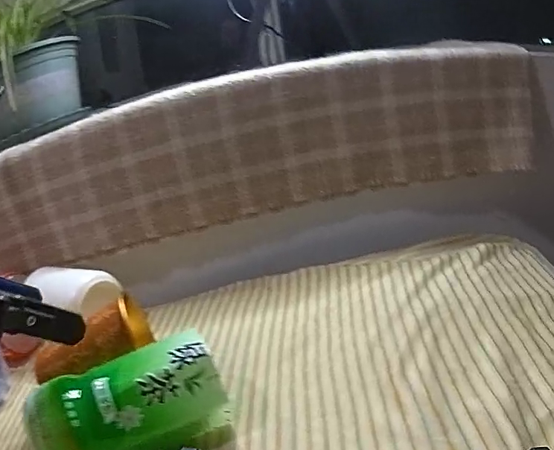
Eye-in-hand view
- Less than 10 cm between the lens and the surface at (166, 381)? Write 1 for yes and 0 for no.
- 0
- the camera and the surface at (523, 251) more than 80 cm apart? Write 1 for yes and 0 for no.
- 0
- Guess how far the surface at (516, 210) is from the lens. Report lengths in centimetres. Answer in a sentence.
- The depth of the surface at (516, 210) is 44 cm.
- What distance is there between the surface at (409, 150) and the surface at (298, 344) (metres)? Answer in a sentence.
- The real-world distance between the surface at (409, 150) and the surface at (298, 344) is approximately 0.21 m.
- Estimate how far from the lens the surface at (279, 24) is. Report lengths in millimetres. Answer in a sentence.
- The z-distance from the camera to the surface at (279, 24) is 1071 mm.
